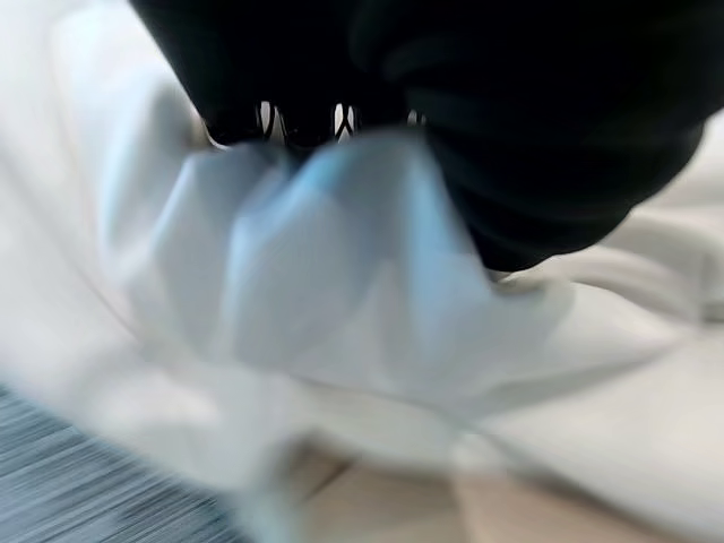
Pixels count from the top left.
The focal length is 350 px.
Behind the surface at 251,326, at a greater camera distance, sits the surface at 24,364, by 23 millimeters.
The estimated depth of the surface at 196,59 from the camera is 77 millimeters.
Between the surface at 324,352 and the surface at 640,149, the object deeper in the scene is the surface at 324,352.
